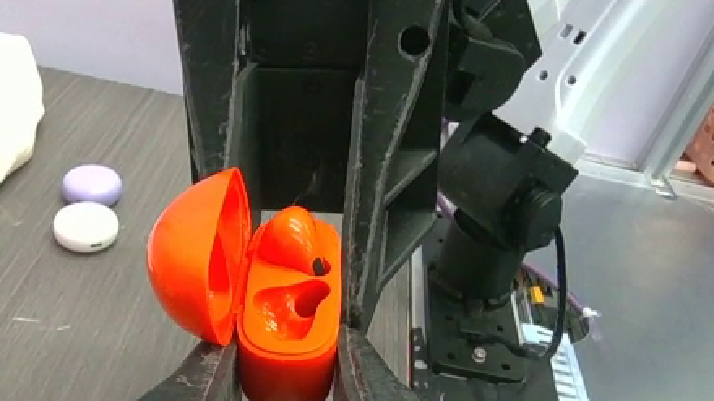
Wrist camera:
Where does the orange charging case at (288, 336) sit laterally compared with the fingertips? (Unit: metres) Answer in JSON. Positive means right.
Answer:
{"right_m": 0.002}
